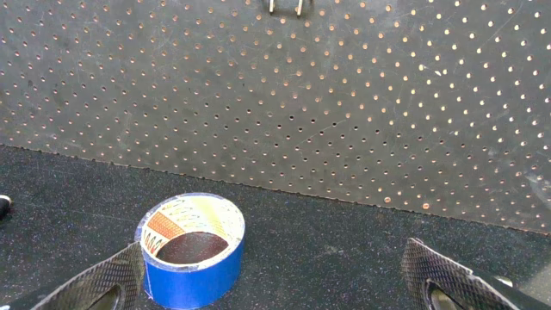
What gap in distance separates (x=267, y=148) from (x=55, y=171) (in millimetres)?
274

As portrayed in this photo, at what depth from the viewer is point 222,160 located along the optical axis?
14.49 inches

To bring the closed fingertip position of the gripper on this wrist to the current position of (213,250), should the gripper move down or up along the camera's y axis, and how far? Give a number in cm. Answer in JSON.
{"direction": "down", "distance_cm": 6.2}

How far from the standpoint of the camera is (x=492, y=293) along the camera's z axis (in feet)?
0.204

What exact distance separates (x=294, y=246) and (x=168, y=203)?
0.448ft

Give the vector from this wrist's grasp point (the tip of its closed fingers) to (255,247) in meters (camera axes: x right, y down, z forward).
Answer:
(-0.020, 0.063, 0.193)

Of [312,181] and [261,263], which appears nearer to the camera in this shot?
[261,263]

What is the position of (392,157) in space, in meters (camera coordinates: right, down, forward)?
(0.143, -0.001, 0.340)

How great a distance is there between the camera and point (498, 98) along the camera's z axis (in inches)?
11.75

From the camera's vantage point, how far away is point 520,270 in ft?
1.011

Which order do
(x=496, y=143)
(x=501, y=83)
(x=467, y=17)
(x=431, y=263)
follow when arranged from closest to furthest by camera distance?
(x=431, y=263) < (x=467, y=17) < (x=501, y=83) < (x=496, y=143)

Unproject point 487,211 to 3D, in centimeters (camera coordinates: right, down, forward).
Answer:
(27.4, 6.9, 35.9)

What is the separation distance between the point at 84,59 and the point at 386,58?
0.343m

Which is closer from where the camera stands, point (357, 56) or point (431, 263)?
point (431, 263)

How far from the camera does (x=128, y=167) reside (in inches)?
15.25

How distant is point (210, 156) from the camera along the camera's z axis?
368 mm

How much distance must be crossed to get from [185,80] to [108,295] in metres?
0.287

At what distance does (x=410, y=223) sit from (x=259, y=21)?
0.979 ft

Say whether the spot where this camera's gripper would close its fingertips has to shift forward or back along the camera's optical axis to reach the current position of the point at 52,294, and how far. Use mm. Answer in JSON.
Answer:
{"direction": "back", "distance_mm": 37}

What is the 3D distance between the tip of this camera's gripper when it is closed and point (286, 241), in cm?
21.4

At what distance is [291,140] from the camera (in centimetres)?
34.5

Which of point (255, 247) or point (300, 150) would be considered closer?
point (255, 247)

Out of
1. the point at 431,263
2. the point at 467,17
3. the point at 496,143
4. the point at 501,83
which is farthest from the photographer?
the point at 496,143

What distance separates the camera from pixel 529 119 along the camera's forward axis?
0.304 m

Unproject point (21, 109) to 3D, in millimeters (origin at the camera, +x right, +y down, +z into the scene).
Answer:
(-331, -63, 368)

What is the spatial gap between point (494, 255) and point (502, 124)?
150 millimetres

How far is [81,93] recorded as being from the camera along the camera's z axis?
13.74 inches
